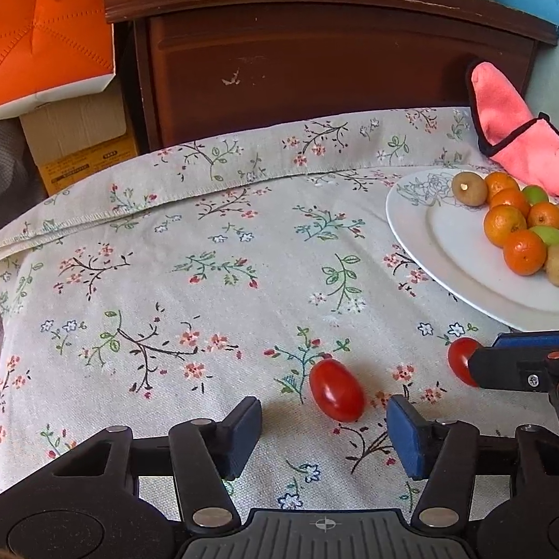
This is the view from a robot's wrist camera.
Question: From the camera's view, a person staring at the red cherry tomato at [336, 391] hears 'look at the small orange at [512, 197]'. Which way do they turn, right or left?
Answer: right

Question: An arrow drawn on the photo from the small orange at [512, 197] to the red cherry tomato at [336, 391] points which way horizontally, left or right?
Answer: left

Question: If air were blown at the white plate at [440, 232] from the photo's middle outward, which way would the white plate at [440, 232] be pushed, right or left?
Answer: right

